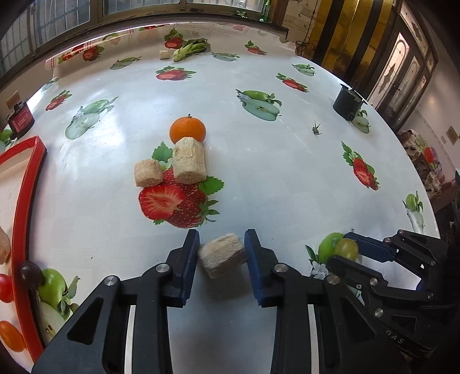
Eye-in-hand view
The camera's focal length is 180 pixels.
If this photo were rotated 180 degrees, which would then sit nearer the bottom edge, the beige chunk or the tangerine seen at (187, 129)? the tangerine
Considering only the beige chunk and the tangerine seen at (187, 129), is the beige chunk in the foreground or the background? the foreground
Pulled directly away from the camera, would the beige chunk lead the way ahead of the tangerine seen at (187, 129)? no
